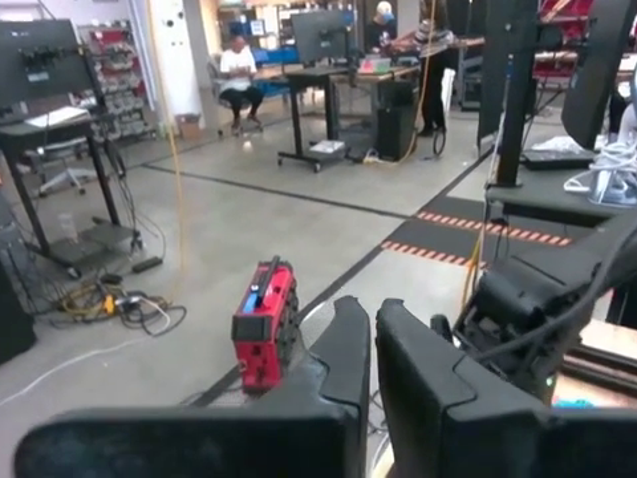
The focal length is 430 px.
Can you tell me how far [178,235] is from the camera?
332.5 cm

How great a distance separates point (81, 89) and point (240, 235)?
4.543 ft

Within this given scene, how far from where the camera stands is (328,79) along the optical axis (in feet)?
14.470

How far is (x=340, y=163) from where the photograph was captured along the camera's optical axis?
472.1 centimetres

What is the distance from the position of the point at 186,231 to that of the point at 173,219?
309 mm

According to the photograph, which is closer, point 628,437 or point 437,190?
point 628,437

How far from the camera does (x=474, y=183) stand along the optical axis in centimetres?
387.6

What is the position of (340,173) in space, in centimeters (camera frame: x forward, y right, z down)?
(444.3, 22.9, -67.5)

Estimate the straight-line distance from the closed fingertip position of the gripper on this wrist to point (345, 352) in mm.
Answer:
35

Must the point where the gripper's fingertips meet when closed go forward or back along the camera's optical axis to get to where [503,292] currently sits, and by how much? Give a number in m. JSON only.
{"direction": "forward", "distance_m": 0.221}

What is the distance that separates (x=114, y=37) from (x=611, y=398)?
553.6cm

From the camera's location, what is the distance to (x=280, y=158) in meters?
4.947

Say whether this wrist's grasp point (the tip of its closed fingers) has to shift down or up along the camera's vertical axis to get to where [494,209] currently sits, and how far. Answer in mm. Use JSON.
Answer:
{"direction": "up", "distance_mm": 101}

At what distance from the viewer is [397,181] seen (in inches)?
162.23

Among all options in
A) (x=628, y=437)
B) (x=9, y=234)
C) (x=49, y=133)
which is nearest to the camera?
(x=628, y=437)

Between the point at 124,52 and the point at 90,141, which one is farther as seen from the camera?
the point at 124,52

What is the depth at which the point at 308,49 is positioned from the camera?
425.4 centimetres

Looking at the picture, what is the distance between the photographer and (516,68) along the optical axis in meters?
0.992

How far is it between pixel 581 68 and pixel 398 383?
1.285 meters

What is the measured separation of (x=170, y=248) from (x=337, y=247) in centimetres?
121.3

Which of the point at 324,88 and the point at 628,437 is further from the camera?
the point at 324,88

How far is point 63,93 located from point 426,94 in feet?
12.905

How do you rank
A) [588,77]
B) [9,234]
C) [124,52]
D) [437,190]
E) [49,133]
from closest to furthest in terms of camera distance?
[588,77] < [9,234] < [49,133] < [437,190] < [124,52]

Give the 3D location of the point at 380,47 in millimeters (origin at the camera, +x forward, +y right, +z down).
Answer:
(5111, 739, -2287)

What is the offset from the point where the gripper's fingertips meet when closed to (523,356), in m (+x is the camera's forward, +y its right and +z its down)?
(0.205, 0.139, 0.068)

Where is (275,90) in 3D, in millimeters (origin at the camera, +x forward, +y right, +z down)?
(5550, -549, -1896)

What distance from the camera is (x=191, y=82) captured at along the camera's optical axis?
5.227 metres
